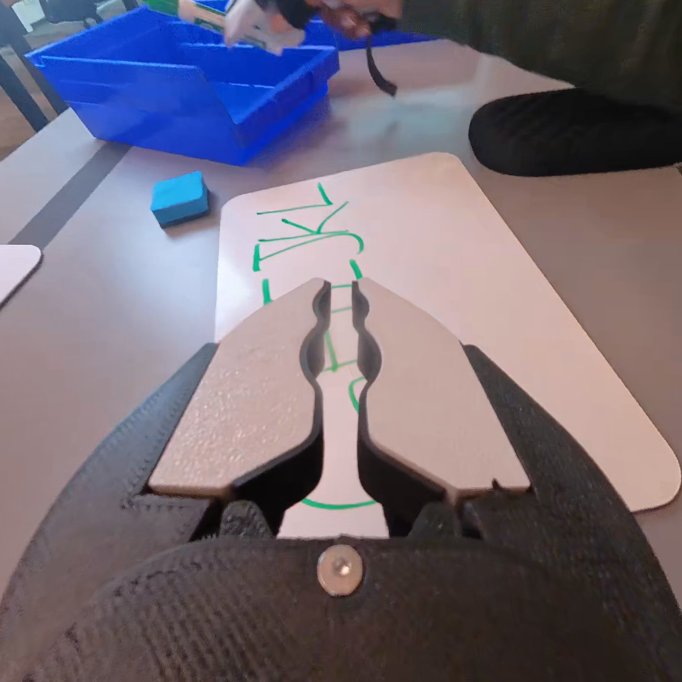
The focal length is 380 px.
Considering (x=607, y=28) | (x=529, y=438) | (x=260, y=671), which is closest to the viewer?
(x=260, y=671)

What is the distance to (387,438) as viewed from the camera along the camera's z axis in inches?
2.91

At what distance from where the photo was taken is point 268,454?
0.071 m

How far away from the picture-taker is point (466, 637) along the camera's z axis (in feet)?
0.155

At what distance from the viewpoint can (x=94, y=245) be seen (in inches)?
13.96

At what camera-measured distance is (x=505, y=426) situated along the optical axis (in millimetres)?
76

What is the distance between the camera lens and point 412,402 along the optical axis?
8.1 centimetres

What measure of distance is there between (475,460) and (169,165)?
476 mm

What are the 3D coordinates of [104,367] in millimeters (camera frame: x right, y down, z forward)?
(-162, 17, 267)

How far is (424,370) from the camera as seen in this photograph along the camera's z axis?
0.292 ft

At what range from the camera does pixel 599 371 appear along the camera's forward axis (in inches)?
8.42

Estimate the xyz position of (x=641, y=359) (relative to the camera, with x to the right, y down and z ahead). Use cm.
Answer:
(16.9, 1.0, 21.5)

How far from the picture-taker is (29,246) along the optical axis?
14.20 inches

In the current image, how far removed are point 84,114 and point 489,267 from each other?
52.7 cm

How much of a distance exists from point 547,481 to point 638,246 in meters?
0.276

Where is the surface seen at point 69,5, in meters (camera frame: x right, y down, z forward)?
(-2.244, -2.777, 2.947)

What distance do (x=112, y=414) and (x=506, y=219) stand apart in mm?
312

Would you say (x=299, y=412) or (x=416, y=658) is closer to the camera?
(x=416, y=658)

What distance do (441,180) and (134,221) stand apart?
0.298 metres

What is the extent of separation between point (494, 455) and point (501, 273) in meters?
0.223

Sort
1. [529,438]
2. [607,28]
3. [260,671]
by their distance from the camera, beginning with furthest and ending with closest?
[607,28] → [529,438] → [260,671]

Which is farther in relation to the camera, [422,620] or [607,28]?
[607,28]
